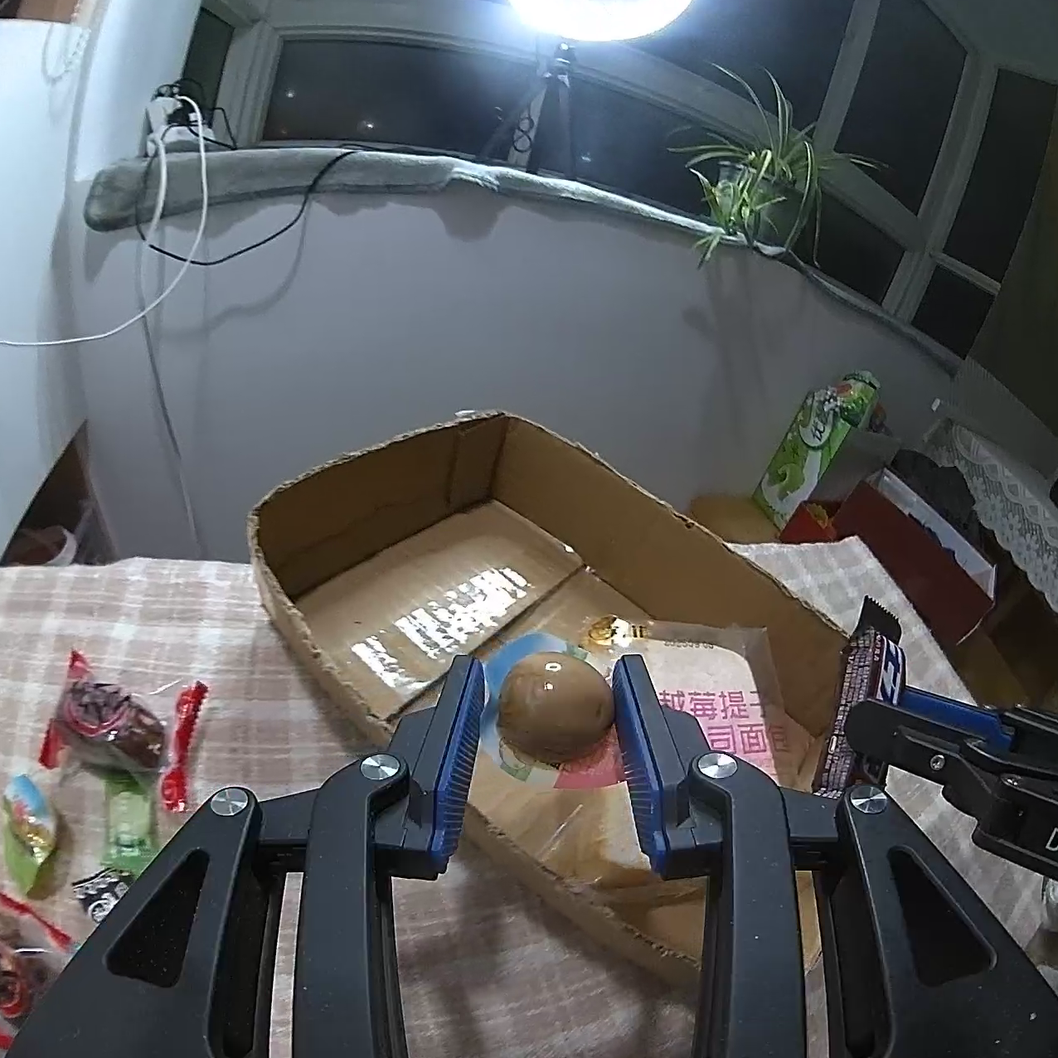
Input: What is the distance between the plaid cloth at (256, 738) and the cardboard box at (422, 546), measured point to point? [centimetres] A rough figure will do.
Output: Roughly 14cm in a straight line.
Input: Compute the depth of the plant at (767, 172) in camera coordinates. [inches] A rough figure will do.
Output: Roughly 19in from the viewpoint.
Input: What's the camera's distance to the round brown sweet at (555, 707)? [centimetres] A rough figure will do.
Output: That's 11cm.
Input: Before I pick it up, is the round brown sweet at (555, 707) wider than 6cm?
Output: No.
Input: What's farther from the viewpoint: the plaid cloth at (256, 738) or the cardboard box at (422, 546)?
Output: The more distant is the cardboard box.
